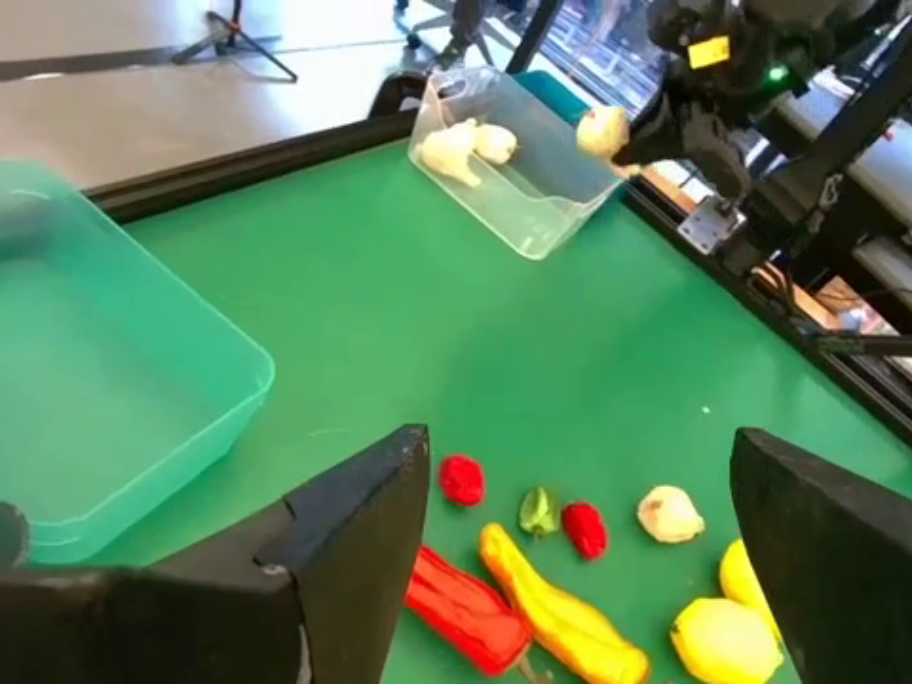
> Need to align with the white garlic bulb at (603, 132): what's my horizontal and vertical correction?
6.4 centimeters right and 5.1 centimeters up in the gripper's frame.
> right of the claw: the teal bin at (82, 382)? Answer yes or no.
no
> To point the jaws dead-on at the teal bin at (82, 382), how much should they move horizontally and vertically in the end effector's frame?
The in-plane displacement from the gripper axis to the teal bin at (82, 382) amounts to 24.0 centimeters left and 7.4 centimeters down.
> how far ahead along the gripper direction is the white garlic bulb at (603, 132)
About 42.9 centimeters, forward only.
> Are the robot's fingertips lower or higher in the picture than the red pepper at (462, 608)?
The robot's fingertips are higher in the picture.
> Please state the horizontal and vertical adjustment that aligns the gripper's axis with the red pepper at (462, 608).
The alignment correction needed for the red pepper at (462, 608) in the gripper's own frame is 3.5 centimeters left and 18.4 centimeters down.
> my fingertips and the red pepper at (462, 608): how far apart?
It measures 24.7 centimeters.
